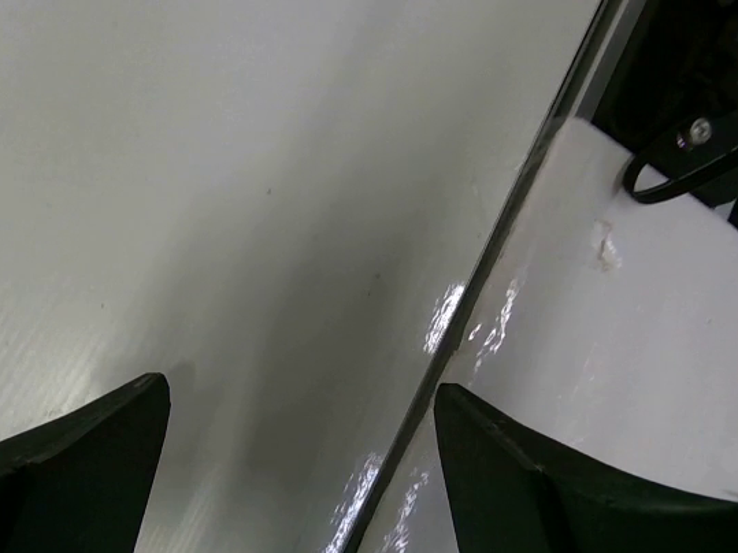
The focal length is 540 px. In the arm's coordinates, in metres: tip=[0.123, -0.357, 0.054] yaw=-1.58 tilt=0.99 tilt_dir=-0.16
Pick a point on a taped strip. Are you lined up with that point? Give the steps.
Taped strip: pixel (594, 356)
Where the gripper would land if it went straight down: (278, 391)
Error right in the picture ≈ 0.126 m
Error up in the picture ≈ 0.014 m
Picture right, in the arm's axes = (cos(yaw), sin(yaw)) = (cos(-1.58), sin(-1.58)) = (-0.009, -1.000)
Picture up, in the arm's axes = (-sin(yaw), cos(yaw)) = (1.000, -0.009)
Move = error right × picture right + error up × picture up = 0.126 × (-0.009, -1.000) + 0.014 × (1.000, -0.009) = (0.013, -0.126) m
New position = tip + move = (0.123, -0.357) + (0.013, -0.126) = (0.136, -0.483) m
Distance to move = √(0.013² + (-0.126)²) = 0.127 m
Lined up (within 0.02 m)? 0.127 ≥ 0.02, so no
